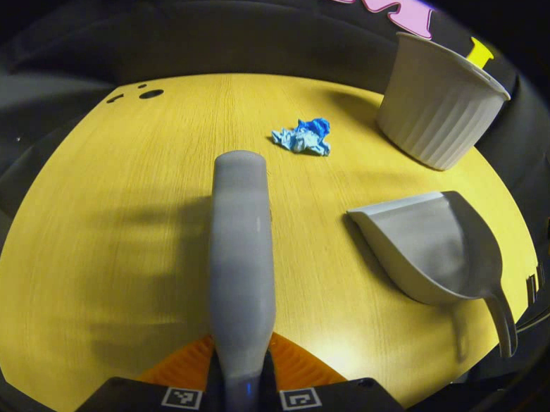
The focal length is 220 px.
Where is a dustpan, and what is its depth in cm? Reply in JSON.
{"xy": [434, 244], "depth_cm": 18.3}
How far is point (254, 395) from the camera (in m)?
0.083
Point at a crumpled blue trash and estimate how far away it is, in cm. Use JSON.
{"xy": [303, 136], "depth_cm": 23.7}
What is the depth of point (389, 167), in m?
0.253
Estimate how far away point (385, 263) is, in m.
0.167
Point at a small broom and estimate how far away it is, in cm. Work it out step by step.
Location: (240, 256)
Endpoints: (210, 315), (275, 315)
Size in the image = 275 - 210 = 65 px
Real size ~ 3.3 cm
Depth = focal length * real size / size in the image = 220 * 3.3 / 65 = 11.2 cm
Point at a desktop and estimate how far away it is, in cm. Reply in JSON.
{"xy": [110, 256], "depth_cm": 17.6}
